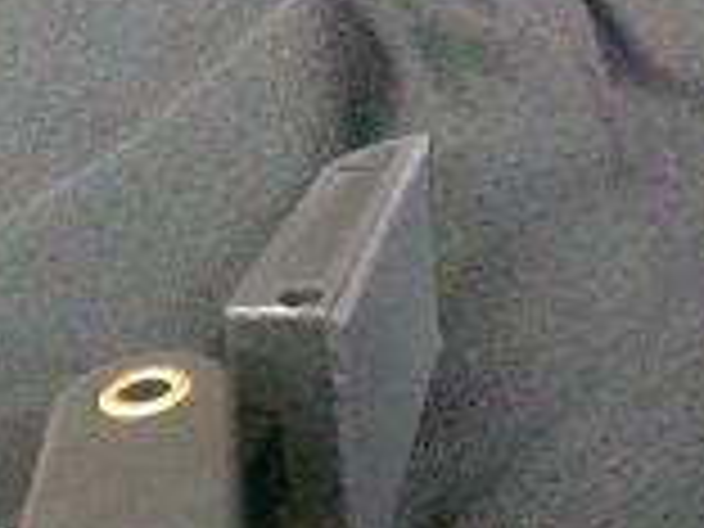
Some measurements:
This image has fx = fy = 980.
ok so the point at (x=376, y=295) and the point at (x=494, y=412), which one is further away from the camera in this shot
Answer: The point at (x=494, y=412)
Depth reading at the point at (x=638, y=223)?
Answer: 13.8 centimeters
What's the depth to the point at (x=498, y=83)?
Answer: 14.6 centimeters
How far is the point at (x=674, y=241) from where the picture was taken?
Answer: 13.6 centimeters
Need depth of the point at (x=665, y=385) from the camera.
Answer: 13.0 centimeters
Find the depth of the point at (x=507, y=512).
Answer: 12.9 centimeters
